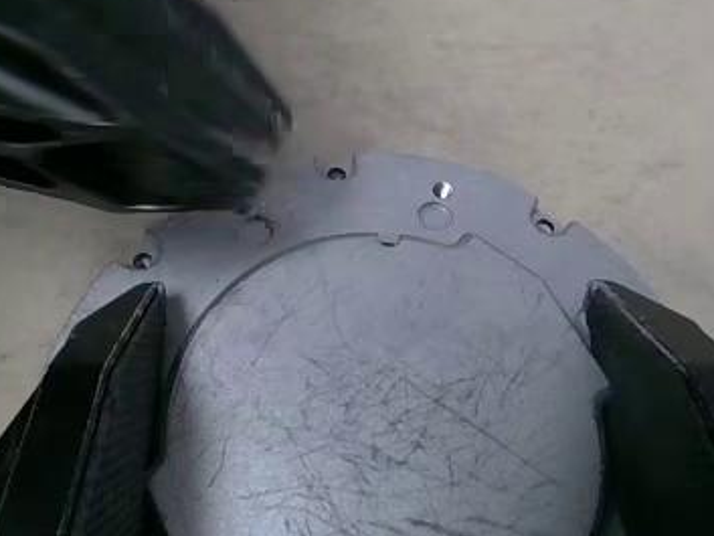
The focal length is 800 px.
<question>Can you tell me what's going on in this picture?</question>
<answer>A scratched, round grey metal part with notches and small holes along its rim sits on a pale surface between two dark gripper fingers, with a blurry black object at the upper left.</answer>
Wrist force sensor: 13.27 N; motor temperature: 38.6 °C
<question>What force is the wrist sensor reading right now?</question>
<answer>13.27 N</answer>
<question>How far off is the point at 632,530 from whoever took this picture? Tell me briefly.</question>
<answer>About 9.1 cm from the camera.</answer>
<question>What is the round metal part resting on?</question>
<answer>It is resting on a pale, beige surface.</answer>
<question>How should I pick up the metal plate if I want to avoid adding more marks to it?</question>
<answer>Hold it gently by its edges.</answer>
